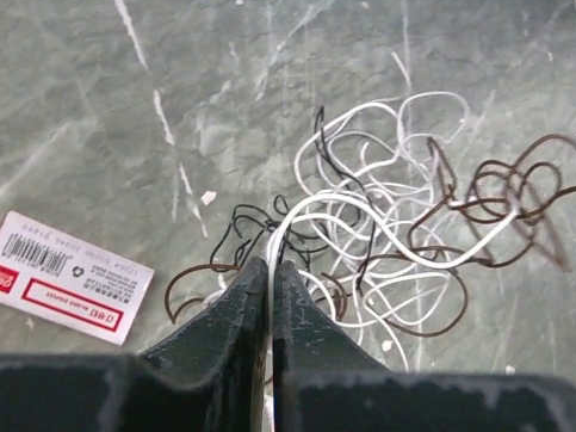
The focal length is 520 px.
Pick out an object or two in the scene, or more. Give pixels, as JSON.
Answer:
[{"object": "white strand", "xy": [295, 215]}]

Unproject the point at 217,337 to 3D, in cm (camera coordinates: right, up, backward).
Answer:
(-1.2, -2.1, -8.8)

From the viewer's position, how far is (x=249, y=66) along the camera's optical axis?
304mm

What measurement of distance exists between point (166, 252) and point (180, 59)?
10.8cm

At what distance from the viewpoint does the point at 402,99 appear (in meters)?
0.352

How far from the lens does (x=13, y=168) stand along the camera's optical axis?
0.242m

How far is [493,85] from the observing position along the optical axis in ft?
1.289

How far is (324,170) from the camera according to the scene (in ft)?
1.037

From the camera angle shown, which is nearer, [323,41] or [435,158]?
[323,41]

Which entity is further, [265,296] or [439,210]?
[439,210]

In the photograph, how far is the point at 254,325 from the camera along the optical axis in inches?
3.75

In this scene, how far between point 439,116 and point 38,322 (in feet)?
0.928

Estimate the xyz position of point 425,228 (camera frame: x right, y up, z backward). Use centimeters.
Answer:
(9.2, -0.8, -34.4)

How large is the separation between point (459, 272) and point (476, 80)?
14.8 cm

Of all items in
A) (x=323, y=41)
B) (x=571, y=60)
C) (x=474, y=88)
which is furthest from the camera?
(x=571, y=60)

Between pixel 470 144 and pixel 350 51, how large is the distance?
0.114 metres

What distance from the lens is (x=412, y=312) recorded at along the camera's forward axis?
33.0 cm

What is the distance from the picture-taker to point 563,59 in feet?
1.437
